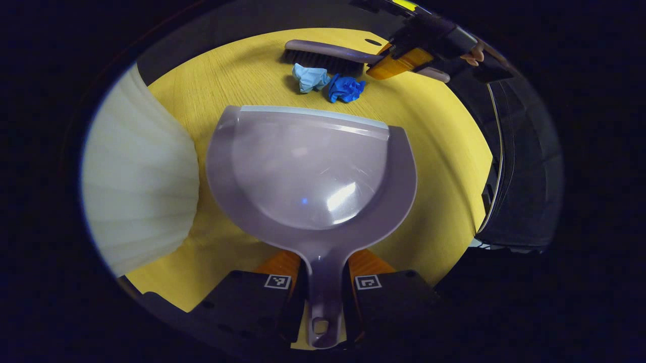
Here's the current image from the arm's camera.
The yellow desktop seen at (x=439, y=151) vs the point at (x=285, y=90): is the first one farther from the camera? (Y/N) Y
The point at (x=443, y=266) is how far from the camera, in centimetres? approximately 22.4 centimetres
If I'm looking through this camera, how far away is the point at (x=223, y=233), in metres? approximately 0.166 metres
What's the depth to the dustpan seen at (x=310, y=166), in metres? approximately 0.164 metres
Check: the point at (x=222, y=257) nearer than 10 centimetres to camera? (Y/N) N
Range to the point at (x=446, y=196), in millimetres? approximately 239 millimetres
